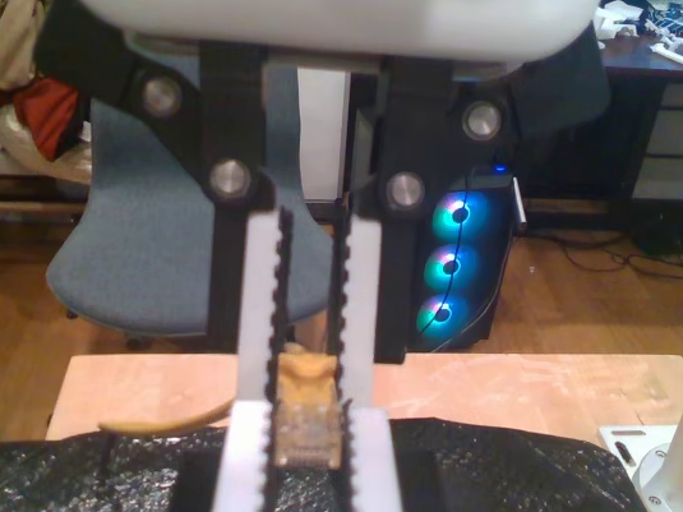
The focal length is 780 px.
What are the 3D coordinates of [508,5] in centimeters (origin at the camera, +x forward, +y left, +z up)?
(11.2, -2.4, 3.6)

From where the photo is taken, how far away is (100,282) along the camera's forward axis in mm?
1244

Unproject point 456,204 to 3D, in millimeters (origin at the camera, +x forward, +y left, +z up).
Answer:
(1622, -239, 106)

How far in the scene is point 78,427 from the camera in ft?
2.040

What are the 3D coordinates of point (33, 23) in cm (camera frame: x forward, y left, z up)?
(170.2, 67.4, 50.9)

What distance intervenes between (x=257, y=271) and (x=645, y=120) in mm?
2259

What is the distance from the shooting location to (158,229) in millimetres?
1387

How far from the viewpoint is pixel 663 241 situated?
2.331 meters

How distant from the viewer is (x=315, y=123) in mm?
2142

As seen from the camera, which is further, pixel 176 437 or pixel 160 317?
pixel 160 317

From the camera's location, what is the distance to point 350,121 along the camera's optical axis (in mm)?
2141

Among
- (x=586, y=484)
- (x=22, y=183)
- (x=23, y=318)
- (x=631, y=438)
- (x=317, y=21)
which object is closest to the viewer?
(x=317, y=21)

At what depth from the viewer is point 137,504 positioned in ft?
1.538

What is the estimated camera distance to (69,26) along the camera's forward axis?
13.3 cm

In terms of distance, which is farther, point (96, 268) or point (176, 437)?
point (96, 268)

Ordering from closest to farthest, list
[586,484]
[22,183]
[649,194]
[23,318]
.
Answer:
[586,484]
[23,318]
[22,183]
[649,194]

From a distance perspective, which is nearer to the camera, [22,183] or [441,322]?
[441,322]

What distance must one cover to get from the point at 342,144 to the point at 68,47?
2.068 metres

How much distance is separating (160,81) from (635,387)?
0.663 m

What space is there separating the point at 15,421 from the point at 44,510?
126.9 cm

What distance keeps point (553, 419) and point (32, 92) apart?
4.855ft

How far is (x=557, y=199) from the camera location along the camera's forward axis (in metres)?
2.401

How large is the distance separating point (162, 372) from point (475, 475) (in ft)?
0.984
